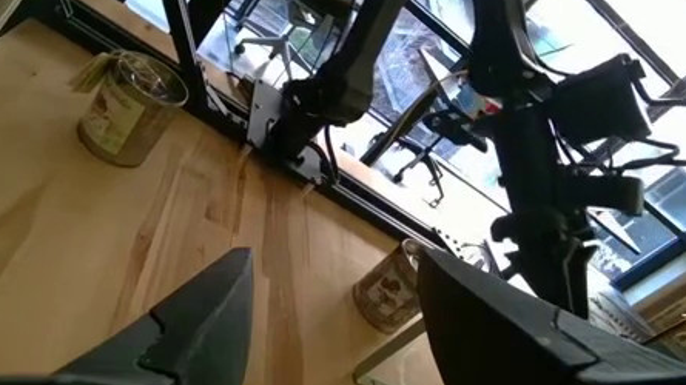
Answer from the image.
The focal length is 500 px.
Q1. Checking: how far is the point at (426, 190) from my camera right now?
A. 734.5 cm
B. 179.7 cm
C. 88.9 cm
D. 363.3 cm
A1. D

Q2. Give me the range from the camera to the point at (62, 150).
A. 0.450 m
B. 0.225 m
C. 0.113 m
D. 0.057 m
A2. A

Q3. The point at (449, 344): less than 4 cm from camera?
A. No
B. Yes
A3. A

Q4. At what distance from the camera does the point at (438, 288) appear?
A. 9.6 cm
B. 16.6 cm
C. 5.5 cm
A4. A

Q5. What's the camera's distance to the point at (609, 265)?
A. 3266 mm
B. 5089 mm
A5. B

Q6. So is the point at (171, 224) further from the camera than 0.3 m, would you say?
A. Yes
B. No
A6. A

